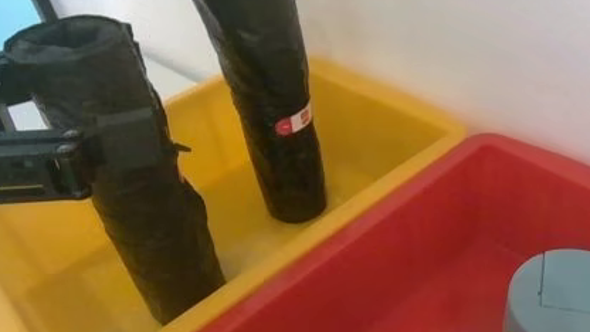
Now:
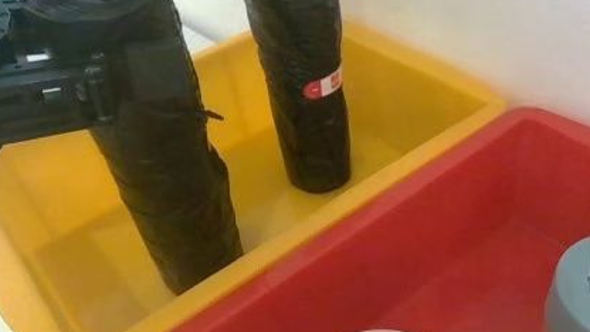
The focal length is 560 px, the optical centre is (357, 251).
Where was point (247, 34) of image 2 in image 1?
[220, 77]
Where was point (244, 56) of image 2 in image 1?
[219, 96]
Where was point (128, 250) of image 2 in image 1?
[115, 286]
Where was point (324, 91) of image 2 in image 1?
[294, 127]
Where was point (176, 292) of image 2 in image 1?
[162, 323]
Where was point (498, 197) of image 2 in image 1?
[464, 219]
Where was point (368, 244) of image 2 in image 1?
[338, 271]
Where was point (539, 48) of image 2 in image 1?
[494, 78]
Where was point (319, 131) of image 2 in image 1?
[293, 164]
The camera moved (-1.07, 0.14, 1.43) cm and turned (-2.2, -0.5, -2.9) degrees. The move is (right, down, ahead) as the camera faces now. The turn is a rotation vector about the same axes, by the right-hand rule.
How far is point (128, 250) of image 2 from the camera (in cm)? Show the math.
Same point in image 1: (115, 286)
Lens distortion: small
Without the rotation = (115, 286) rotated by (2.2, 0.5, 2.9) degrees = (120, 252)
Shift in x = 120 - 128 = -8 px, too small to triangulate
Depth ~ 32.1 cm
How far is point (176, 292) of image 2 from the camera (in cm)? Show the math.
Same point in image 1: (162, 323)
Lens distortion: small
Without the rotation = (162, 323) rotated by (2.2, 0.5, 2.9) degrees = (165, 291)
Shift in x = 165 - 176 = -11 px
Pixels from centre = 165 - 357 = -192 px
Depth = (focal length * move right - pixels from centre * move ahead) / shift = (560 * (-1.07) - (-192) * 1.43) / (-11) = (-599.2 - (-274.56)) / (-11) = -324.64 / (-11) = 29.5 cm
